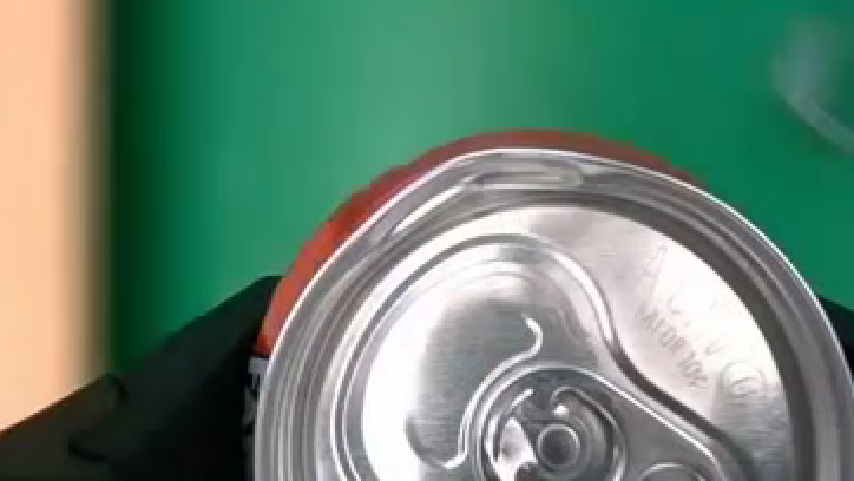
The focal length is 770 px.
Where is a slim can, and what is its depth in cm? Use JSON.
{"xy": [557, 411], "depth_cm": 7.1}
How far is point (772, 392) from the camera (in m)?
0.073
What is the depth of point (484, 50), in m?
0.269
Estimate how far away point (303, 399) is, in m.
0.074
